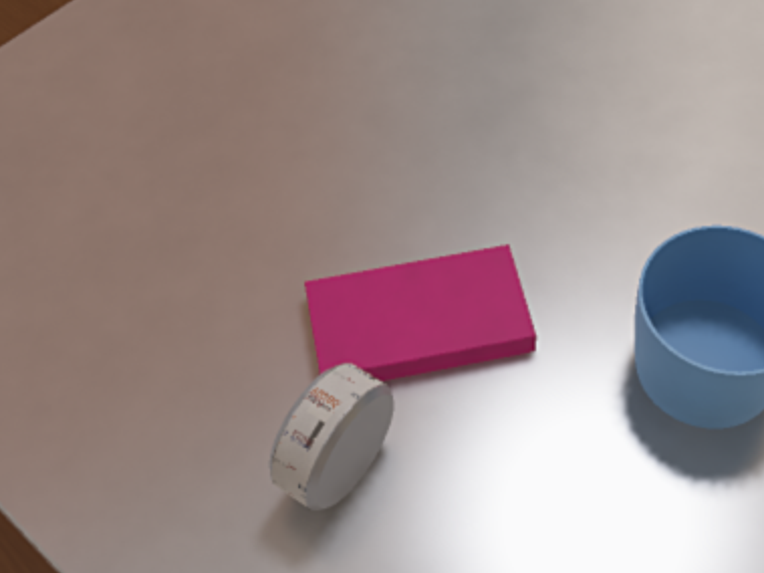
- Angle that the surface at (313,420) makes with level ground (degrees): 17 degrees
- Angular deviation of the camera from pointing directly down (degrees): 34 degrees
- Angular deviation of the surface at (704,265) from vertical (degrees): 5 degrees
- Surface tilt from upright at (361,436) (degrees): 0 degrees
